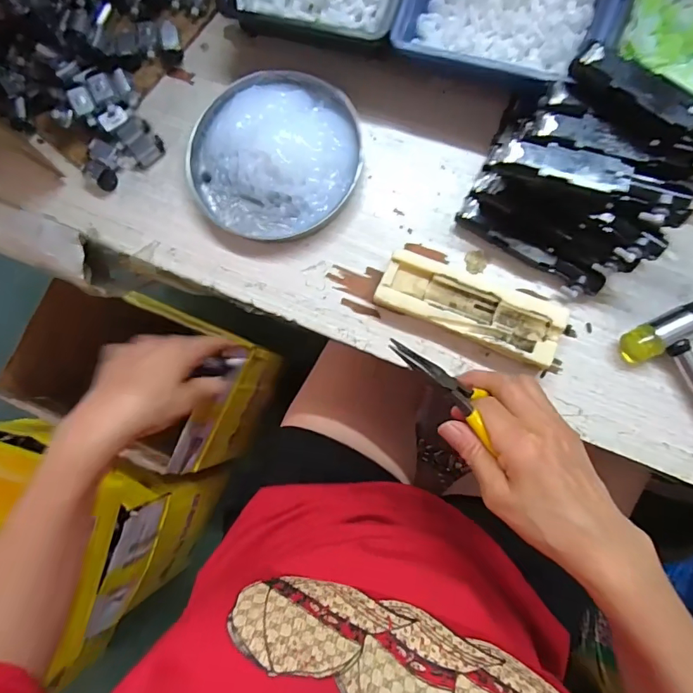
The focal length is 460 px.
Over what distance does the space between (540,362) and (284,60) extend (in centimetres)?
35.0

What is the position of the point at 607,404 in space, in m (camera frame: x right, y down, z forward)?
(0.196, 0.043, 0.344)

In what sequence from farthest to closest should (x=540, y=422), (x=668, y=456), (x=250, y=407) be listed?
(x=250, y=407)
(x=668, y=456)
(x=540, y=422)

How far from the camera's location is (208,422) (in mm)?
713

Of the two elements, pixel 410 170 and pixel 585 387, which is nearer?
pixel 585 387

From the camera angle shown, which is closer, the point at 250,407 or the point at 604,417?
the point at 604,417

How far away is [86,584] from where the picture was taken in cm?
58.2

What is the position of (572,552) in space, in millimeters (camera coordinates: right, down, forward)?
(123, 112, 250)

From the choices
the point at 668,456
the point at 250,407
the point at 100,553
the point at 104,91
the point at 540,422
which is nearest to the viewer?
the point at 540,422

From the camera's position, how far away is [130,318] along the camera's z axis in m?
0.785

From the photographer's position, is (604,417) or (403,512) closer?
(604,417)

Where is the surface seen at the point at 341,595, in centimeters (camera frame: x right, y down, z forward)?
(-0.3, 13.7, 25.3)

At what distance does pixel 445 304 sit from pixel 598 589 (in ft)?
0.672

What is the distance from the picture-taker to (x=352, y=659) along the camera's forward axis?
22.1 cm

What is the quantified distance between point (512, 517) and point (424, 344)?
14.6cm

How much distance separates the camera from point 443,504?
40.4 centimetres

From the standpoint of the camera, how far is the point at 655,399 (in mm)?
343

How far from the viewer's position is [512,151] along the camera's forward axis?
11.84 inches

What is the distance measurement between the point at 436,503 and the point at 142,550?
54.3 centimetres

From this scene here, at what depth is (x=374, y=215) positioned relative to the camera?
0.384m

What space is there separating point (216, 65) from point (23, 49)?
0.162 m

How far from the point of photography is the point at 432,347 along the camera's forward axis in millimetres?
366

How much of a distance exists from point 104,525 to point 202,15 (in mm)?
591
